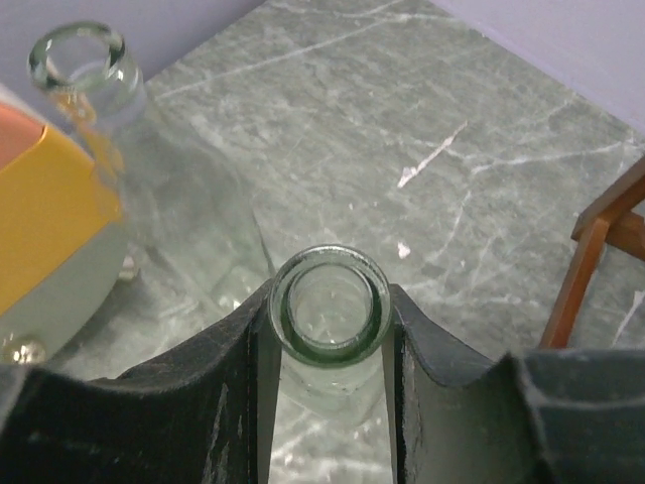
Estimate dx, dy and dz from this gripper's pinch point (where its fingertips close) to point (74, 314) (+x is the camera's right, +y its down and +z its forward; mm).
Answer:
(-182, 34, 176)

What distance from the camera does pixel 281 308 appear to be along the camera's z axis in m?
0.119

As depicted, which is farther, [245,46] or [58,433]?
[245,46]

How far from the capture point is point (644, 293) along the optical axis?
1.179 feet

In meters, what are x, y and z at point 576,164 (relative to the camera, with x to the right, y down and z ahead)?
(0.252, -0.076, 0.414)

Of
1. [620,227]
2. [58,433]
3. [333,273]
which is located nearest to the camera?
[58,433]

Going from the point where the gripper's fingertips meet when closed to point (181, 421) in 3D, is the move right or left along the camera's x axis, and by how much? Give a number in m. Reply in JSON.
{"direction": "left", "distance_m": 0.024}

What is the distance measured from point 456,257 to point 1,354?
1.116ft

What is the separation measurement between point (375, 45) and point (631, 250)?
0.334m

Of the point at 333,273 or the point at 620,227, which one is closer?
the point at 333,273

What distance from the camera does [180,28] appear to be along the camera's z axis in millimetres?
495

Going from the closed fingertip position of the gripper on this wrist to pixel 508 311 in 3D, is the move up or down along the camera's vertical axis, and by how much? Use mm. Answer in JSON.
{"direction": "down", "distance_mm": 40}

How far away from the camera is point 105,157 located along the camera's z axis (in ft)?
0.554

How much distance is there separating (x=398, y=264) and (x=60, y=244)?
24.9 centimetres

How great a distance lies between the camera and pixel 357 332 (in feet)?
0.382

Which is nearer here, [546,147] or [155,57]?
[546,147]

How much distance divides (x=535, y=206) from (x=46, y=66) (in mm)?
386

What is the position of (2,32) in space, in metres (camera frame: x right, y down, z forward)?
(-0.262, -0.172, 0.375)

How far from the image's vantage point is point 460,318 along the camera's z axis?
35.8 cm

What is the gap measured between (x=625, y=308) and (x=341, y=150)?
0.291 meters

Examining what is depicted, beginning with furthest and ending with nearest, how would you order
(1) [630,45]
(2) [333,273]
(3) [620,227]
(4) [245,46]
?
(4) [245,46], (1) [630,45], (3) [620,227], (2) [333,273]

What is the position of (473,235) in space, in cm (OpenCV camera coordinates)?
(13.7, -0.6, 38.8)

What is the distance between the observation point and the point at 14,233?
24.6 cm

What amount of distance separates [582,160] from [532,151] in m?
0.049

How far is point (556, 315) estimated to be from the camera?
1.067 ft

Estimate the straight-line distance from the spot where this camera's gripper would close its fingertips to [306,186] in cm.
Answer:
27.6

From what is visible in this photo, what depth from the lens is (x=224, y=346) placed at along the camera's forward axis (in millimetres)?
92
